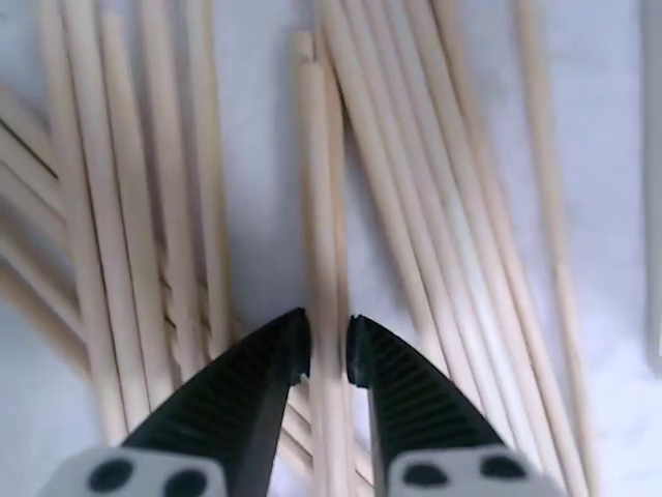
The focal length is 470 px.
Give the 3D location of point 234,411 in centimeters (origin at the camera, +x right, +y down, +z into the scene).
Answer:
(-2.0, 3.1, 9.0)

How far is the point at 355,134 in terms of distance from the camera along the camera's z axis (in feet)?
0.41

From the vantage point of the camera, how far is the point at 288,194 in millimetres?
128

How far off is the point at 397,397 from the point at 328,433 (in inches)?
1.89

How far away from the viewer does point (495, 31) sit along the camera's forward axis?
12.6cm

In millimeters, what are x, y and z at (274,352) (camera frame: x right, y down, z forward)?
(-16, 24, 110)

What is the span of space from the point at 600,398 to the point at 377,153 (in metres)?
0.12

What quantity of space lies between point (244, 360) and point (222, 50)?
7.6 centimetres

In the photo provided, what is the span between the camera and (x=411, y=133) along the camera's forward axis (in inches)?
4.97

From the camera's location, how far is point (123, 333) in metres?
0.12

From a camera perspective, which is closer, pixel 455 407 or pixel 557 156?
pixel 455 407

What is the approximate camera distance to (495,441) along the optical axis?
8.4 centimetres

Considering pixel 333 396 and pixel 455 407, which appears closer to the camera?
pixel 455 407

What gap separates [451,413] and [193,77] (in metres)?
0.10

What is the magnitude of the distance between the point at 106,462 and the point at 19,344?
7.0cm

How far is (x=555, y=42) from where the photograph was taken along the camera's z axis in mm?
129

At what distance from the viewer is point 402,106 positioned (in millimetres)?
124

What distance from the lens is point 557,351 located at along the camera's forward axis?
155mm

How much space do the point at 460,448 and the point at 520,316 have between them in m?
0.08

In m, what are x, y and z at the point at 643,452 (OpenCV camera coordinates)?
(0.110, 0.074, 0.169)
